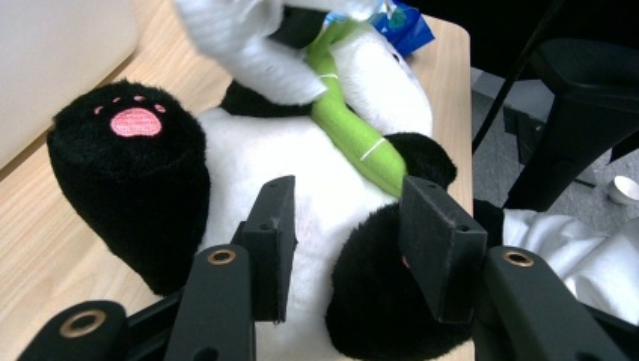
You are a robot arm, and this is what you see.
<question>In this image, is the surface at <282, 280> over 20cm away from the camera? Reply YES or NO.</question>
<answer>NO</answer>
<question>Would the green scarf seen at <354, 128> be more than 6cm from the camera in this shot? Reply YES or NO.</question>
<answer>YES</answer>
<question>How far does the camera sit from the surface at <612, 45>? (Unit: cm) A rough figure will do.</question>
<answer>37</answer>
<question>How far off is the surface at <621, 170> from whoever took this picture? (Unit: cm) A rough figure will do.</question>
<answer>132</answer>
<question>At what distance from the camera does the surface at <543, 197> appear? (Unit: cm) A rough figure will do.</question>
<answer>44</answer>
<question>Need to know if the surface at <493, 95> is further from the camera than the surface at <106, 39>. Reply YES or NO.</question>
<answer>YES</answer>
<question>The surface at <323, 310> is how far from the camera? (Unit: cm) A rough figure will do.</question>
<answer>12</answer>
